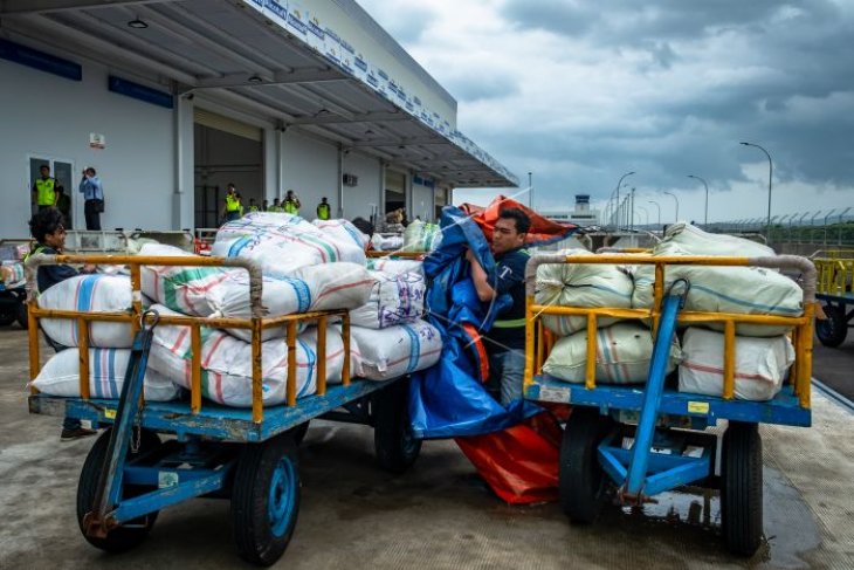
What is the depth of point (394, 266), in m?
4.957
